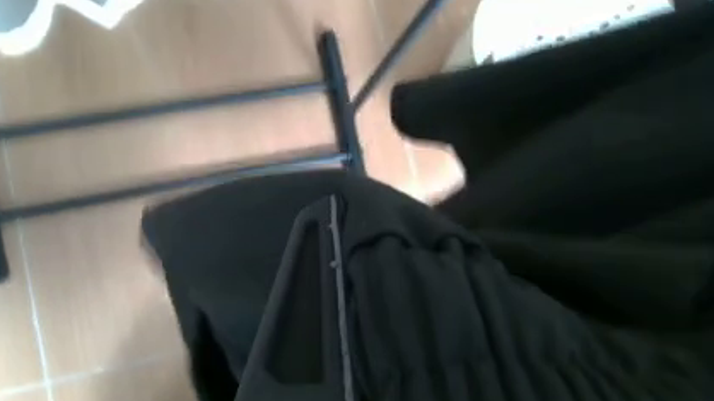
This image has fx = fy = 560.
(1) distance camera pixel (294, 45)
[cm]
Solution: Approximately 127.5 cm.
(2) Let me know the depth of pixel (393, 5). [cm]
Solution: I'd say 135.8 cm.
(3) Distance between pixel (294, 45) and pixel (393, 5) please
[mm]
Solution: 262 mm
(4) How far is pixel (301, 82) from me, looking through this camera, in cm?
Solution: Around 126.0 cm.
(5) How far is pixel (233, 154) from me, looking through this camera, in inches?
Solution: Close to 47.0 in.
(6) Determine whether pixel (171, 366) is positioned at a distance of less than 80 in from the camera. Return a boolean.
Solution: True
